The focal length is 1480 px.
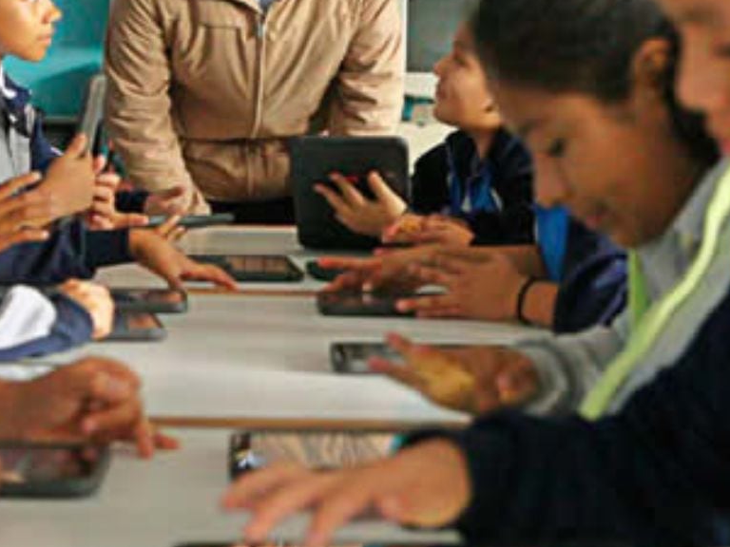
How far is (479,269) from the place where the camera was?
1671 mm

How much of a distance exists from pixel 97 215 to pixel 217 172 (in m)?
0.84

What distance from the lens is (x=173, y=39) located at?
9.52 ft

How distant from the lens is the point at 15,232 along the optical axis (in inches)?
64.6

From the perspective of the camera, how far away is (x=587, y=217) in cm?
119

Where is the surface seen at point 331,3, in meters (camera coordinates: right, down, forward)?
(-0.07, -0.54, 2.92)

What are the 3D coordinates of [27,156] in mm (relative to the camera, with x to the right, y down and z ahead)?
(-531, -184, 2299)

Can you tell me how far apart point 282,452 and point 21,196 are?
78 centimetres

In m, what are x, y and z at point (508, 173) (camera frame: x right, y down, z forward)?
(0.19, -0.14, 2.01)

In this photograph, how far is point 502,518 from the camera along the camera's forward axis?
2.87 ft

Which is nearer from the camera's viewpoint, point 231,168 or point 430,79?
point 231,168

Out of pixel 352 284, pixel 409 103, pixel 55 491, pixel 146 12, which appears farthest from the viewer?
pixel 409 103

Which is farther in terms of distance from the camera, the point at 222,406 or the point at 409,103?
the point at 409,103

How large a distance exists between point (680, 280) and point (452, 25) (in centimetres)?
296

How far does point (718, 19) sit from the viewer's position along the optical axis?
745mm

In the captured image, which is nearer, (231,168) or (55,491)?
(55,491)

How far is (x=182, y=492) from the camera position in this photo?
94 centimetres

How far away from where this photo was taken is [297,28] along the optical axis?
289cm

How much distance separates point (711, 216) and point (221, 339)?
59cm

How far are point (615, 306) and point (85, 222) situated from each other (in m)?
0.97

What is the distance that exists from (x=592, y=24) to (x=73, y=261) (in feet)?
3.13

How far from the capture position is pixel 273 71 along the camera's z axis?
291cm

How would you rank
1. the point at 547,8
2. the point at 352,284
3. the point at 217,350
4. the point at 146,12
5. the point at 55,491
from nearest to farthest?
the point at 55,491 < the point at 547,8 < the point at 217,350 < the point at 352,284 < the point at 146,12
